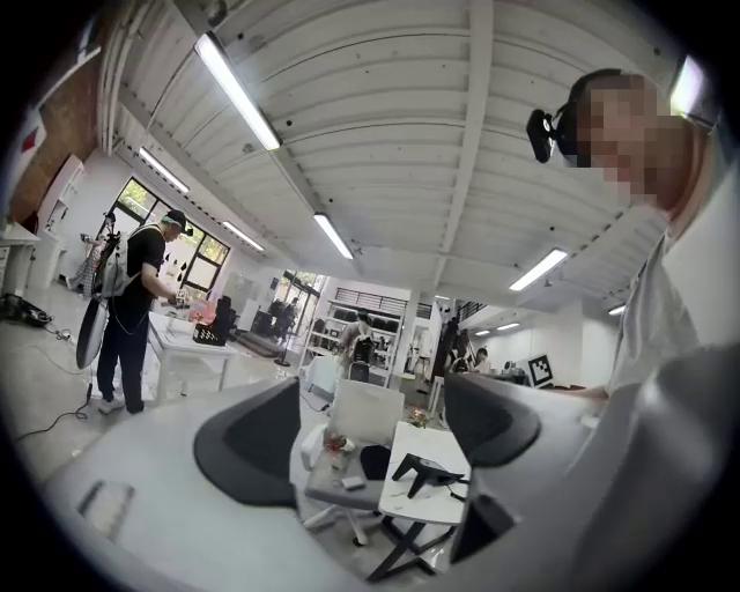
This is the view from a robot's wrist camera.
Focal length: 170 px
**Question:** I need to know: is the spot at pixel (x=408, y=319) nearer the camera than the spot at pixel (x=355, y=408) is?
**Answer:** no

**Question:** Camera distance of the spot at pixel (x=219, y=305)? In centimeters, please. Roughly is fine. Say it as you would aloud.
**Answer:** three hundred seventy-two centimetres

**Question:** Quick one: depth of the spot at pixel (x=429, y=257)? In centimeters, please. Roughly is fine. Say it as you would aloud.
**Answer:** three hundred sixteen centimetres

